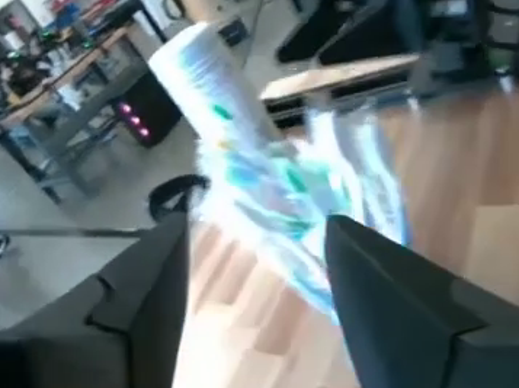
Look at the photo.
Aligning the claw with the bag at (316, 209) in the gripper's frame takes 5.4 cm to the right and 8.2 cm down.
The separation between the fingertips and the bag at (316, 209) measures 21.2 cm.
